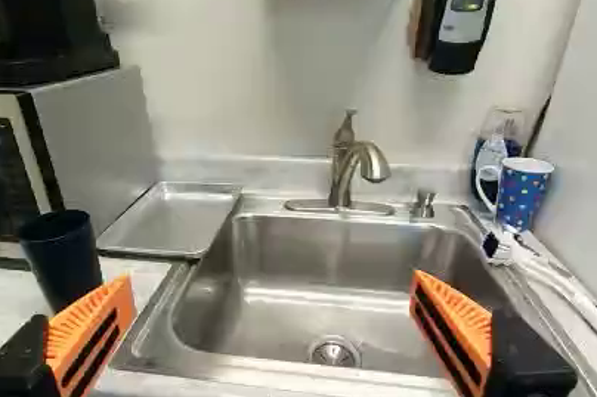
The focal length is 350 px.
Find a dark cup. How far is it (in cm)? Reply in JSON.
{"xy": [70, 269], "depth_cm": 42.5}
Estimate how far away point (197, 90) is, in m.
0.82
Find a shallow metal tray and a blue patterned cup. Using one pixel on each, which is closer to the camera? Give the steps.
Shallow metal tray: pixel (178, 217), depth ≈ 74.3 cm
Blue patterned cup: pixel (523, 179), depth ≈ 63.4 cm
Depths: 63.4 < 74.3
Closer to the camera: blue patterned cup
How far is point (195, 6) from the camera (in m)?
0.74
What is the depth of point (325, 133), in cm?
82.3
